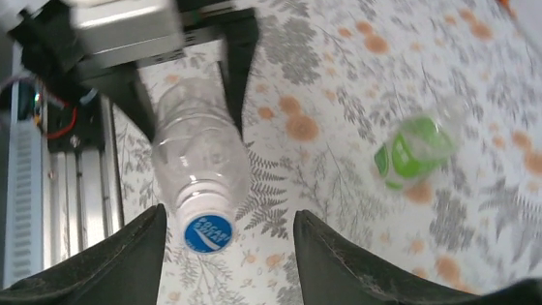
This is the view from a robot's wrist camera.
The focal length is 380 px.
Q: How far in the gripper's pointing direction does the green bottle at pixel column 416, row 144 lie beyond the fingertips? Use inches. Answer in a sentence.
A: In the gripper's forward direction, the gap from the tips to the green bottle at pixel column 416, row 144 measures 8.0 inches.
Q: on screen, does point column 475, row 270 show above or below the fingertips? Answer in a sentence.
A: In the photo, point column 475, row 270 is below the fingertips.
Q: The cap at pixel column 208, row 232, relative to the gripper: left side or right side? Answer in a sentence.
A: In this image, the cap at pixel column 208, row 232 sits on the gripper's left.
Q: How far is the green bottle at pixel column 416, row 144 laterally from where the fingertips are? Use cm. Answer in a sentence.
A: Taken left-right from the claw, the green bottle at pixel column 416, row 144 is located 19.8 centimeters to the right.
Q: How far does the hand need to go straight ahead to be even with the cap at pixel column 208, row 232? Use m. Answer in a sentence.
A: The axial distance from the jaws to the cap at pixel column 208, row 232 is 0.016 meters.
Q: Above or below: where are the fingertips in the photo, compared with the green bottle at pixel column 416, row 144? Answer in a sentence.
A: The fingertips appear below the green bottle at pixel column 416, row 144 in the photo.
